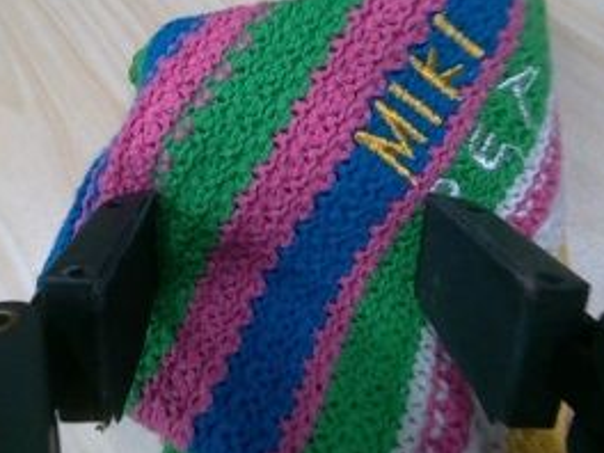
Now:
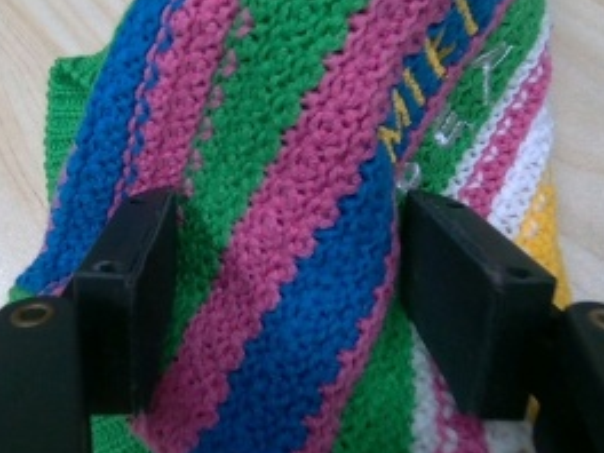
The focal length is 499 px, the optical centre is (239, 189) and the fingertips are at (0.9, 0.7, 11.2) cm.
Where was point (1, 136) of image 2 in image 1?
[74, 176]
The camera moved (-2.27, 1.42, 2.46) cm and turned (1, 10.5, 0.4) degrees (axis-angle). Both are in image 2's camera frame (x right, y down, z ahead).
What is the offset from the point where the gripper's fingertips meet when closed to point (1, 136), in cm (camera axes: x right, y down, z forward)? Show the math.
In image 1: (74, 176)
Lens distortion: small
With the camera's turn undone = (74, 176) rotated by (-1, -10.5, -0.4) degrees = (-35, 186)
Parallax in y = 186 − 136 = 50 px
Pixels from centre = 186 − 189 = -3 px
Depth = (focal length × move down − pixels from centre × move ahead) / parallax = (499 × 1.42 − (-3) × 2.46) / 50 = (708.58 − (-7.38)) / 50 = 715.96 / 50 = 14.3 cm
Right of the camera = (x − centre x) × depth / focal length = (1 − 239) × 14.3 / 499 = -6.8 cm
Down from the camera = (y − centre y) × depth / focal length = (136 − 189) × 14.3 / 499 = -1.5 cm
Offset = (right, down, depth) − fingertips = (-6.8, -1.5, 14.3) − (0.9, 0.7, 11.2) = (-7.7, -2.2, 3.1) cm
Between the fingers? no
